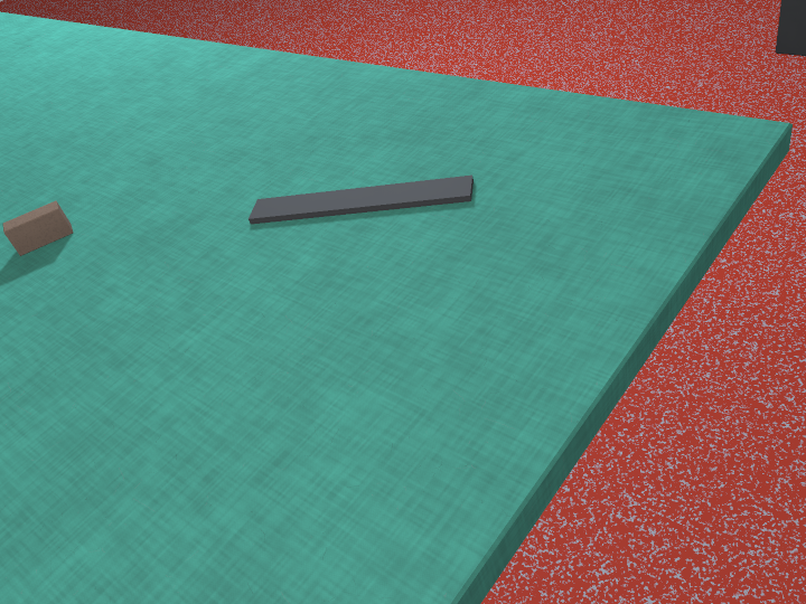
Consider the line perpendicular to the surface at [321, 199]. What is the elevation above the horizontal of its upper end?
90 degrees
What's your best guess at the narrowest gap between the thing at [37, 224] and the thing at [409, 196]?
19.7cm
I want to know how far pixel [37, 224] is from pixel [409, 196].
36.8cm
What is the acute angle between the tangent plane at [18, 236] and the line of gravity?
0 degrees
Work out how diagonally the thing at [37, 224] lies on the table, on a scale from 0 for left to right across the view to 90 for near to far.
27 degrees
